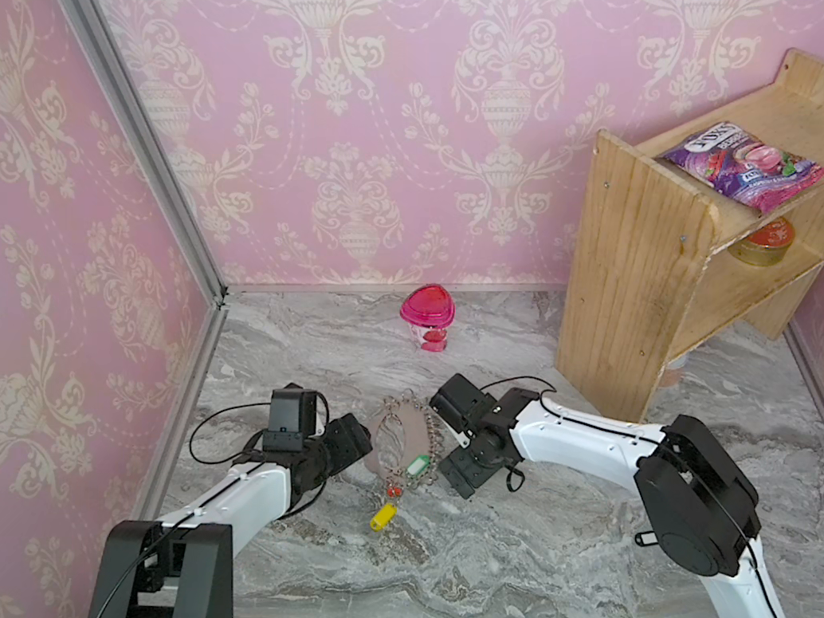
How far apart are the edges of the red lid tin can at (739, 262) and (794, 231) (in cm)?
10.1
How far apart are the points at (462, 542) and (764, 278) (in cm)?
63.5
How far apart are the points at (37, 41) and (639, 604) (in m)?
1.10
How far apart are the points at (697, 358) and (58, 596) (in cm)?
108.5
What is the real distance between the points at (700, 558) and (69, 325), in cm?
85.6
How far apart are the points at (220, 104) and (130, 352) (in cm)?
43.4
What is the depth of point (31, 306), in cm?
76.2
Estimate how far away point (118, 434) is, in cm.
94.1
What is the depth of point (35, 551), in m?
0.76
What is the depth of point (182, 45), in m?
0.90
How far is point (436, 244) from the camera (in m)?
1.19
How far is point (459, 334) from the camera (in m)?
1.16
